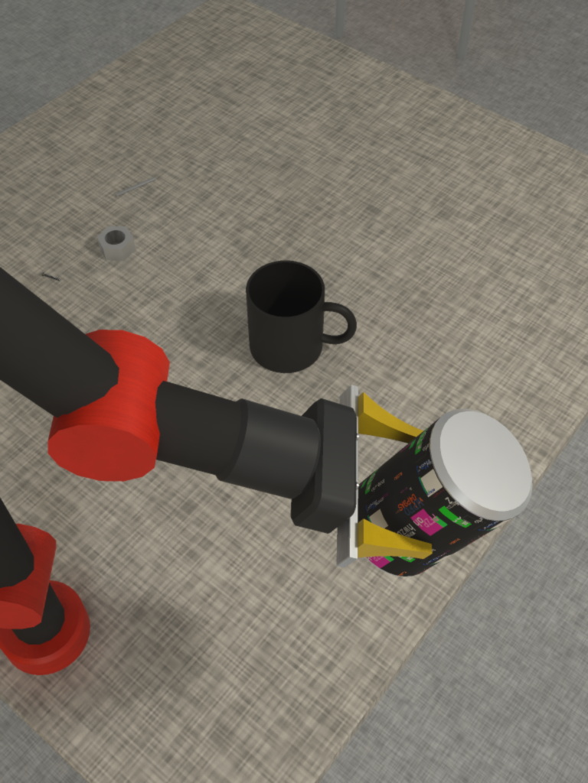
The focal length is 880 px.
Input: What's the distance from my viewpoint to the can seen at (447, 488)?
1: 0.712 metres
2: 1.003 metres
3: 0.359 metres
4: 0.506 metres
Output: 4
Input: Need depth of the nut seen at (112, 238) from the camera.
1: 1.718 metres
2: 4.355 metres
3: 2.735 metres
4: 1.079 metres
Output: 4
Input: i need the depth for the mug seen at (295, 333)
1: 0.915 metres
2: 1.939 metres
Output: 1
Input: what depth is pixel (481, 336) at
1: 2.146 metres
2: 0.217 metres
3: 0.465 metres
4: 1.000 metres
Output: 4
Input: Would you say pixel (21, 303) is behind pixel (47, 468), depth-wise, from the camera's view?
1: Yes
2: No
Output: 2
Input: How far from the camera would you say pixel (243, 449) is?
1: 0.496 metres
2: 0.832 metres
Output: 1
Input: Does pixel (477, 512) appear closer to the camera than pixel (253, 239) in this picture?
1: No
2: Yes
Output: 2
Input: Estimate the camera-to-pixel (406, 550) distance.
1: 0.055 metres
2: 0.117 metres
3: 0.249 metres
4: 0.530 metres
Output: 4
